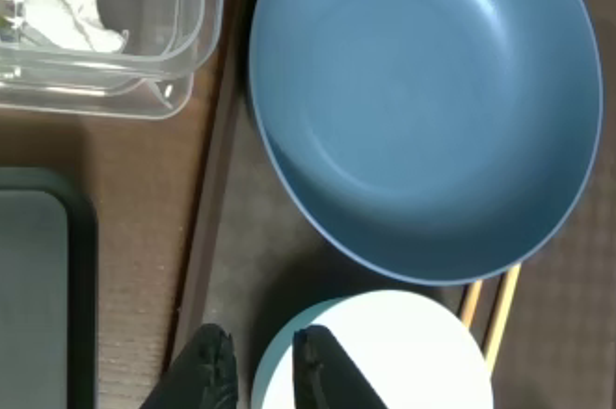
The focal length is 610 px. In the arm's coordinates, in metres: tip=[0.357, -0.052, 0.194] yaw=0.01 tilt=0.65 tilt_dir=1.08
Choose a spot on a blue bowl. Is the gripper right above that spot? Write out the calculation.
Blue bowl: at (425, 58)
Where the gripper would land: (103, 254)
Offset right in the image: about 0.173 m
Offset up in the image: about 0.109 m
Image right, in the arm's axes = (cos(yaw), sin(yaw)) = (cos(0.01), sin(0.01)) = (1.000, 0.010)
Image up, in the arm's axes = (-sin(yaw), cos(yaw)) = (-0.010, 1.000)
Move = offset right * image right + offset up * image up = 0.173 * (1.000, 0.010) + 0.109 * (-0.010, 1.000) = (0.172, 0.111) m
Target = tip + move = (0.357, -0.052) + (0.172, 0.111) = (0.529, 0.059) m
Length of the move = sqrt(0.172^2 + 0.111^2) = 0.205 m
Lined up (within 0.02 m)? 0.205 >= 0.02, so no
